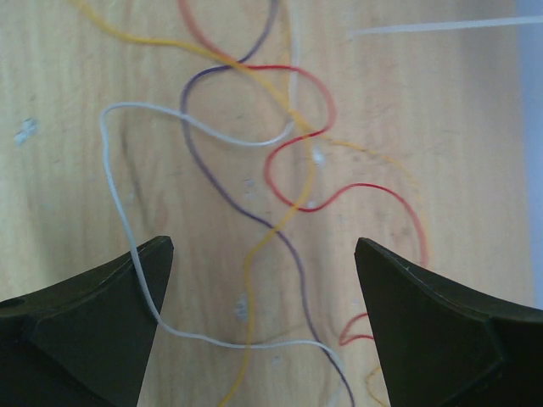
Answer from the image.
[request] camera to the spot at (387, 135) distance pls
[reply] 0.294 m
[request] camera to the spot at (484, 126) distance pls
[reply] 0.421 m
[request] camera to the spot at (393, 197) distance pls
[reply] 0.299 m
[request] camera to the spot at (374, 199) distance pls
[reply] 0.282 m
[request] camera to the spot at (114, 214) distance pls
[reply] 0.159 m
[request] camera to the spot at (501, 52) distance pls
[reply] 0.457 m
[request] Tell me how far it is between the spot at (146, 312) and the spot at (374, 199).
[reply] 0.214 m
[request] What's the depth of the spot at (146, 312) in this frame?
[reply] 0.120 m
